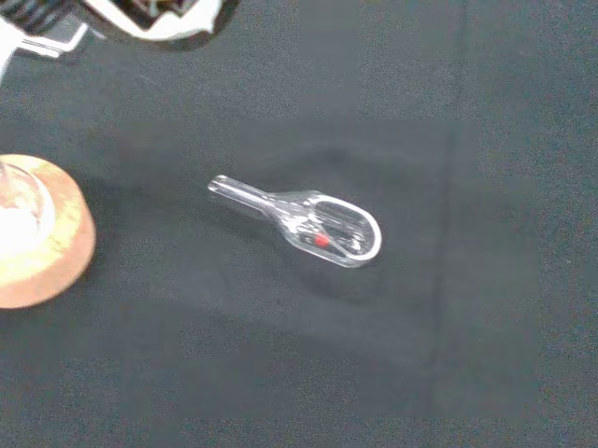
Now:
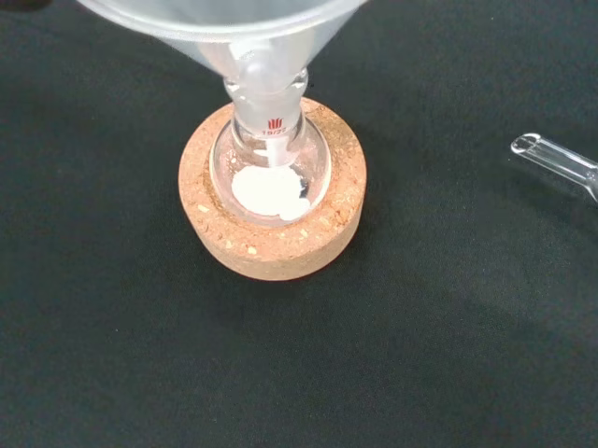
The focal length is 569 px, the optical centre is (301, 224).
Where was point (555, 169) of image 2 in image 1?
[239, 199]
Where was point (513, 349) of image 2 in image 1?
[212, 335]
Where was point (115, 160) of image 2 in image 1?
out of view
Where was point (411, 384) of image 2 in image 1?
[130, 373]
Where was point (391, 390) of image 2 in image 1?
[113, 380]
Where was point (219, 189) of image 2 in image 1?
out of view
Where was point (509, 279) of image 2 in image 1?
[211, 284]
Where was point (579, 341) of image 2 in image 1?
[262, 322]
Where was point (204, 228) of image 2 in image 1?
out of view
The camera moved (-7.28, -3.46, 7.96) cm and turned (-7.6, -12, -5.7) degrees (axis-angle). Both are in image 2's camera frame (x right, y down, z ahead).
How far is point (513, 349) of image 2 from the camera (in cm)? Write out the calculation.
Same point in image 1: (212, 335)
Lens distortion: small
With the camera's turn undone = (212, 335) rotated by (7.6, 12, 5.7) degrees = (326, 254)
Parallax in x = 326 - 513 = -187 px
Pixels from centre = 326 - 301 = 25 px
Depth = (focal length × move right - pixels from centre × move ahead) / parallax = (569 × (-7.28) - 25 × 7.96) / (-187) = (-4142.32 - 199) / (-187) = -4341.32 / (-187) = 23.2 cm
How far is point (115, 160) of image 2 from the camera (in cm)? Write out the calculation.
Same point in image 1: out of view, so can't triangulate
Depth by eye ≈ 27.0 cm
